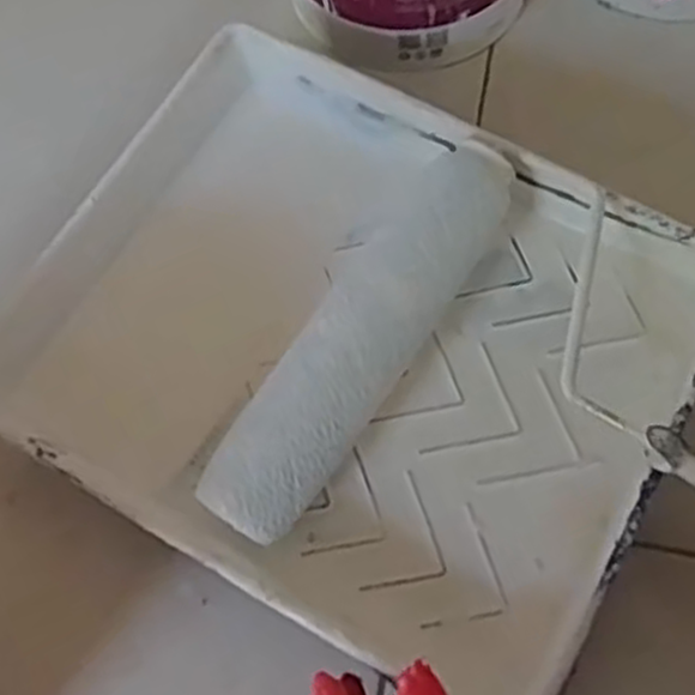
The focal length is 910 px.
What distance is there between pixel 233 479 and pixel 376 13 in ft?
1.032

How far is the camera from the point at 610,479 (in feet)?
1.576

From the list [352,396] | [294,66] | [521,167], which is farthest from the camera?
[294,66]

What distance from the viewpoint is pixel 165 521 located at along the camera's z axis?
0.472m

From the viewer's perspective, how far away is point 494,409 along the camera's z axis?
506 millimetres

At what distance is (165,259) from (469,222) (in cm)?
18.8

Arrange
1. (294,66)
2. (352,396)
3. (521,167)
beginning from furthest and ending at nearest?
(294,66) → (521,167) → (352,396)

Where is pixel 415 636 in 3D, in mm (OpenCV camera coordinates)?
(35, 143, 465)

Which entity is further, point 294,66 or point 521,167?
point 294,66

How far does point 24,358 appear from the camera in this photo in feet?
1.722

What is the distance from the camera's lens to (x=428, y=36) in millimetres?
596

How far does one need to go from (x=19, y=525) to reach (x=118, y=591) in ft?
0.229

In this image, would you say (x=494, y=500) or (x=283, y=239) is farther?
(x=283, y=239)

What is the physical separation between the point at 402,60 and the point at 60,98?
0.250m

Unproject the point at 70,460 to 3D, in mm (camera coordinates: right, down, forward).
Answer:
(-140, 56, 477)

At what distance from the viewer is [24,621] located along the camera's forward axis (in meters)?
0.534

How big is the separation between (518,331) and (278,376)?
0.143m

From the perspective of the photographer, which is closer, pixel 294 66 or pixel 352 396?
pixel 352 396

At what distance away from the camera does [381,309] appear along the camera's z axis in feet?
1.552

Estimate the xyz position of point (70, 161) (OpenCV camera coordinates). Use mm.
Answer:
(-195, -134, 649)

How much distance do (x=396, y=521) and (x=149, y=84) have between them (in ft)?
1.240

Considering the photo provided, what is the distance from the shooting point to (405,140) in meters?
0.553

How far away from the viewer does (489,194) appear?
19.43 inches
